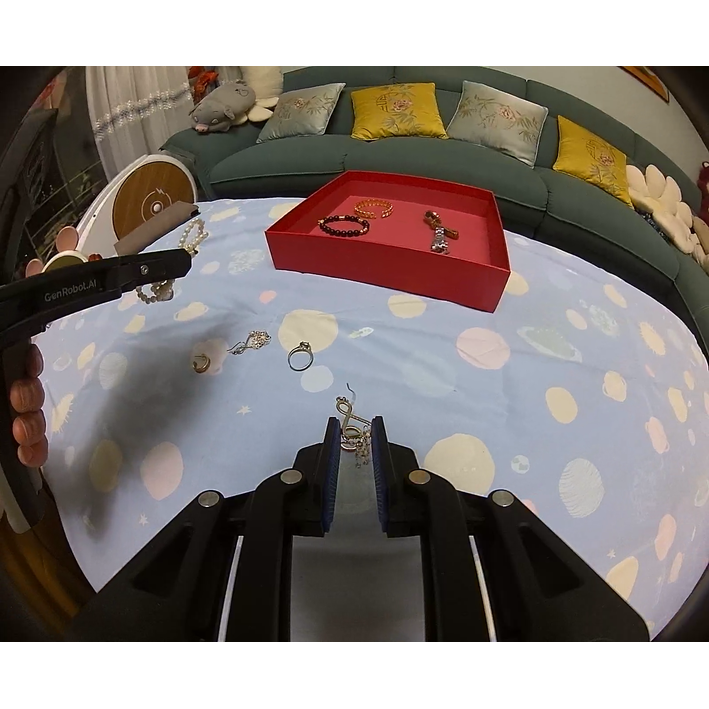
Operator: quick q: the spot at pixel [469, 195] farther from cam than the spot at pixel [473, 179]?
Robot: no
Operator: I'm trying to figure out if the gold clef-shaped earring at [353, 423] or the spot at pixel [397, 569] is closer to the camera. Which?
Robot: the spot at pixel [397, 569]
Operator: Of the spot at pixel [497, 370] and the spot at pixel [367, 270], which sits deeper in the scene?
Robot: the spot at pixel [367, 270]
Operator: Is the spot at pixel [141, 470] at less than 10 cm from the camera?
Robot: no
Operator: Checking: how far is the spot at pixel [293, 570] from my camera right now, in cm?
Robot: 11.8 cm
